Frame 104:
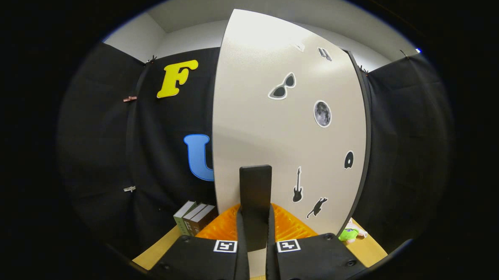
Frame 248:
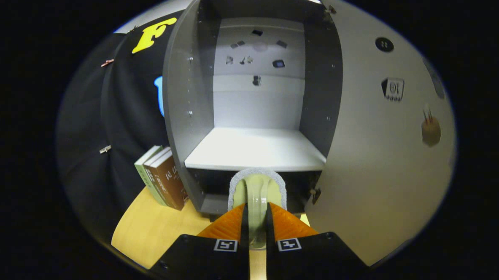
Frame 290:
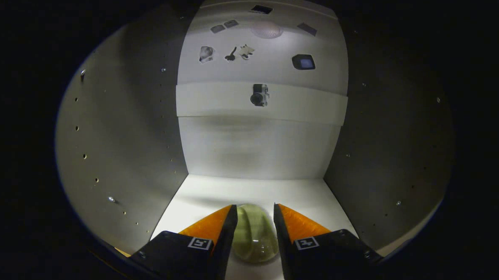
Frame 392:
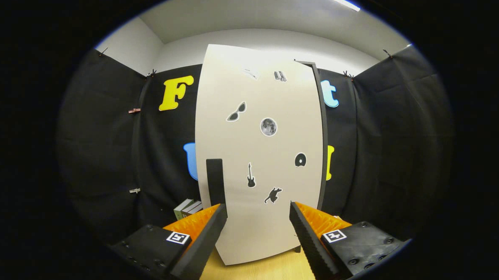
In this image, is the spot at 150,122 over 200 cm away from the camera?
No
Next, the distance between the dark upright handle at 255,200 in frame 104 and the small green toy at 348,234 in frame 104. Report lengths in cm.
My estimate is 47.6 cm.
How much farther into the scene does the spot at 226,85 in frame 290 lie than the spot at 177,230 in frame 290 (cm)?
7.7 cm farther.
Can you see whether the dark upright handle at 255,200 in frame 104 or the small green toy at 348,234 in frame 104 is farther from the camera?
It would be the small green toy.
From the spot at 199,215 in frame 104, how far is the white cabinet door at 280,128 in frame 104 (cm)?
My estimate is 45.0 cm.
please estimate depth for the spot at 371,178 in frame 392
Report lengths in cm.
About 65.0 cm from the camera.
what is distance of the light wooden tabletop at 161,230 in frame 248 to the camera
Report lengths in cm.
It's roughly 31.8 cm from the lens.
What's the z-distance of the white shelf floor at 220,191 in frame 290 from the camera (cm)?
24.8 cm, roughly.
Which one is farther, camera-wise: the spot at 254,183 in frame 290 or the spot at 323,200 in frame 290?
My answer is the spot at 254,183 in frame 290.
